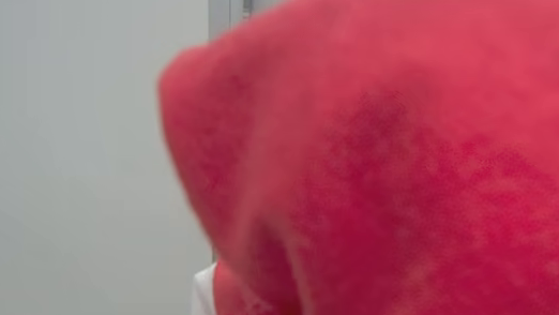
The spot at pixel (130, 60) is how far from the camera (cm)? 49.6 centimeters
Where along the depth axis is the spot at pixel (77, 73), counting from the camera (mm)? 486 millimeters
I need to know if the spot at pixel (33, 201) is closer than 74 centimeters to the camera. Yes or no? Yes
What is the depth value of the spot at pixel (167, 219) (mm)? 559 millimeters
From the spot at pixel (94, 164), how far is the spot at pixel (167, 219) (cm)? 8.7 centimeters
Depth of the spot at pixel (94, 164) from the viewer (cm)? 51.7 centimeters
